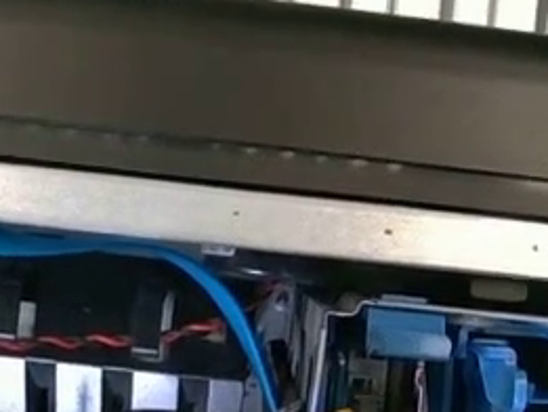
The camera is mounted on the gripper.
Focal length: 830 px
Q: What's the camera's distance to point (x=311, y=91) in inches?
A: 6.0
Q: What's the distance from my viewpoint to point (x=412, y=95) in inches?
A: 6.0
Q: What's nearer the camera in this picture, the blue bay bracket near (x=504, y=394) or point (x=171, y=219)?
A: point (x=171, y=219)
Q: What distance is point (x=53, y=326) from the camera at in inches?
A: 8.4
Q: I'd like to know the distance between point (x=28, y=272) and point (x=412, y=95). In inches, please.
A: 4.5
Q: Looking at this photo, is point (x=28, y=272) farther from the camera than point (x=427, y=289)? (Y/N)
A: Y.
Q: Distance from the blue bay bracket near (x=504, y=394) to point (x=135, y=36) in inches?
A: 4.3
